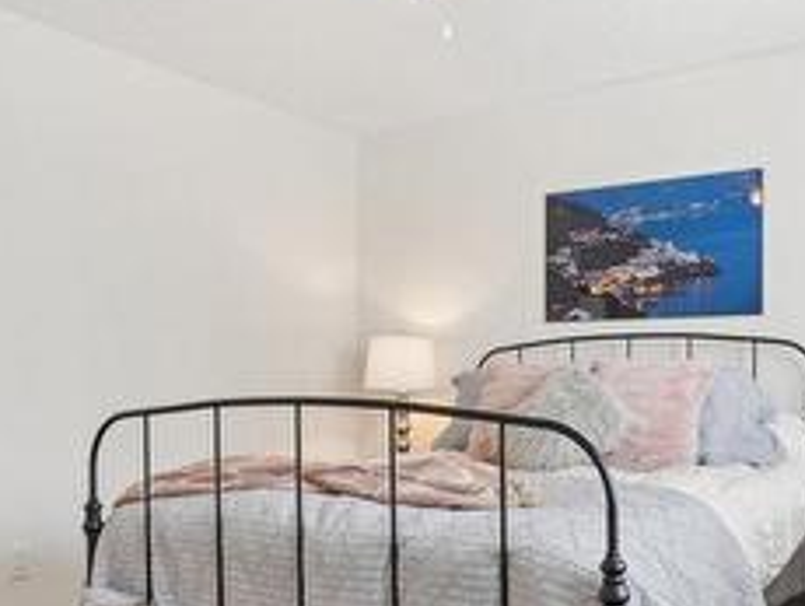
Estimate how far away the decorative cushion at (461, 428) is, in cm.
337.7
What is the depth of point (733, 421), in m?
2.893
